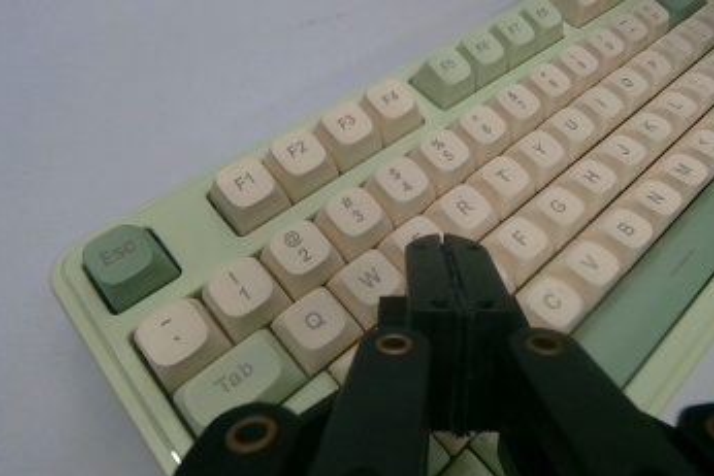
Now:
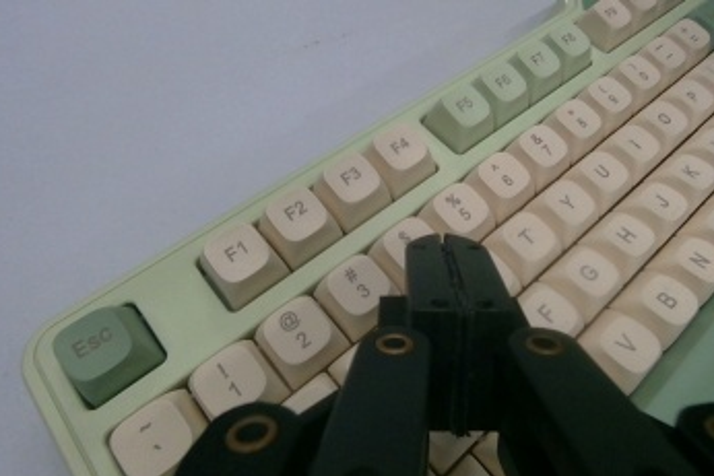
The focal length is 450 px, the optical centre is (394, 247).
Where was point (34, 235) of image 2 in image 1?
[49, 186]
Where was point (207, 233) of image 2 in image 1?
[217, 171]
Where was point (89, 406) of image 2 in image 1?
[113, 312]
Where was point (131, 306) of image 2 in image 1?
[149, 231]
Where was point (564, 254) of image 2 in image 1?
[537, 193]
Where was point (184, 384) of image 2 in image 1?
[198, 295]
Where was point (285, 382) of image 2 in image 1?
[288, 294]
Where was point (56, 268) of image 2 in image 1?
[71, 215]
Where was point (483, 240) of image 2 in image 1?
[465, 180]
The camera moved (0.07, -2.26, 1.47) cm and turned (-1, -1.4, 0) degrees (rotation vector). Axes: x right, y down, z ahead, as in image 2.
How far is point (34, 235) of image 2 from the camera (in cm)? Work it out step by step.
Match in image 1: (49, 186)
Lens distortion: small
Corrected for the turn = (49, 186) rotated by (1, 1.4, 0) degrees = (65, 179)
Parallax in y = 179 - 235 = -56 px
Pixels from centre = 179 - 247 = -68 px
Depth = (focal length * move down - pixels from centre * move ahead) / parallax = (450 * (-2.26) - (-68) * 1.47) / (-56) = (-1017 - (-99.96)) / (-56) = -917.04 / (-56) = 16.4 cm
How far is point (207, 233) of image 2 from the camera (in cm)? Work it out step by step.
Match in image 1: (217, 171)
Lens distortion: small
Corrected for the turn = (217, 171) rotated by (1, 1.4, 0) degrees = (229, 164)
Parallax in y = 164 - 233 = -69 px
Pixels from centre = 164 - 247 = -83 px
Depth = (focal length * move down - pixels from centre * move ahead) / parallax = (450 * (-2.26) - (-83) * 1.47) / (-69) = (-1017 - (-122.01)) / (-69) = -894.99 / (-69) = 13.0 cm
